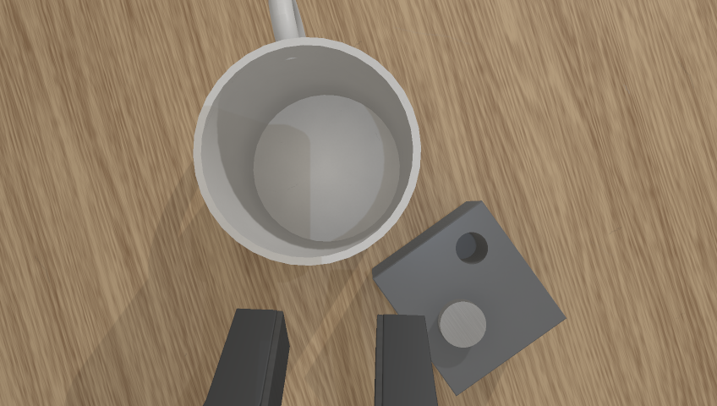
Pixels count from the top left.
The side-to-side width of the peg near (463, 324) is 0.8 inches.
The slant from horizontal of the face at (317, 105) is 0 degrees.
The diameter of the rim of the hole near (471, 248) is 0.6 inches.
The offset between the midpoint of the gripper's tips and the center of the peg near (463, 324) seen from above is 2.3 inches.
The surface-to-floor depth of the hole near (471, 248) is 1.1 inches.
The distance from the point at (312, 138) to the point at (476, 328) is 5.2 inches.
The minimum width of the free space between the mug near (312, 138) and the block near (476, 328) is 0.6 inches.
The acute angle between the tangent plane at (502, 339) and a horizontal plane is 0 degrees.
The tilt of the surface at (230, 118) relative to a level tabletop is 90 degrees.
